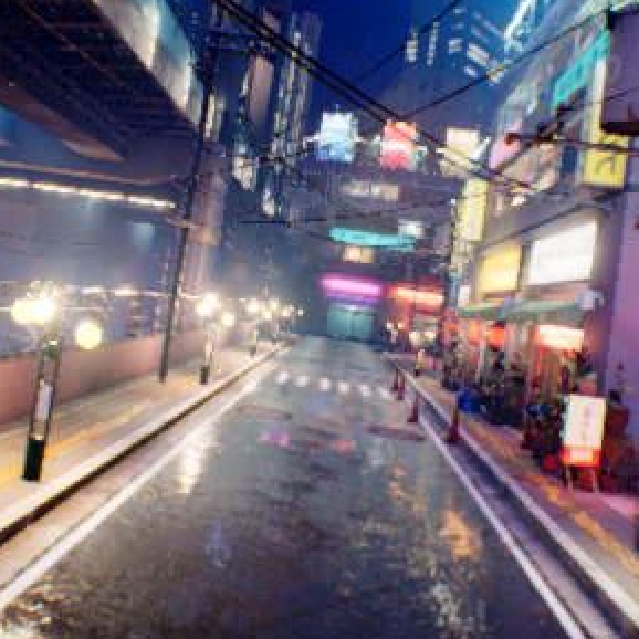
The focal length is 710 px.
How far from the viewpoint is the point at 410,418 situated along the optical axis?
65.2ft

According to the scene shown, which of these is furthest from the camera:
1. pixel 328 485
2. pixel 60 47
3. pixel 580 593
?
pixel 60 47

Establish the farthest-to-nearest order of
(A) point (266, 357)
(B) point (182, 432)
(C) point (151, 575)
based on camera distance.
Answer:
(A) point (266, 357), (B) point (182, 432), (C) point (151, 575)

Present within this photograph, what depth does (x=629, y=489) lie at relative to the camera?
13.6 m

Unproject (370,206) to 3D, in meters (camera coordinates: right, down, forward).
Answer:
(4.47, -10.55, 64.08)

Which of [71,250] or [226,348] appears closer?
[226,348]

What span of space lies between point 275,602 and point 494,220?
2173 cm

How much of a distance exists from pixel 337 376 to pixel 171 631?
2312 cm

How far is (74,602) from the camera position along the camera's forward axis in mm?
6178

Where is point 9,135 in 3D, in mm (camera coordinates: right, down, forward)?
(-14285, -8527, 31325)

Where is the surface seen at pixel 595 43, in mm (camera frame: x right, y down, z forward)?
(6531, -6640, 16616)

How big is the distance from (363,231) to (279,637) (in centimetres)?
5905

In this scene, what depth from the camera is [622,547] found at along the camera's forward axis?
32.4ft

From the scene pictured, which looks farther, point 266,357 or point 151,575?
point 266,357

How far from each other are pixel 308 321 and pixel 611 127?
55.0 m

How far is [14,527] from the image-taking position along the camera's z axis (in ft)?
23.8

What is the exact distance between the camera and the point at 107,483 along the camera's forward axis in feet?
31.7

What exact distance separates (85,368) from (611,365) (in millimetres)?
10315

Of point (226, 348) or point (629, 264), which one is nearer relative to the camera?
point (629, 264)

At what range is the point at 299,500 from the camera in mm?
10371

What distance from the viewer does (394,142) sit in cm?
6566

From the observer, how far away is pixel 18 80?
68.0ft

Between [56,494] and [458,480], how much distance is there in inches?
299
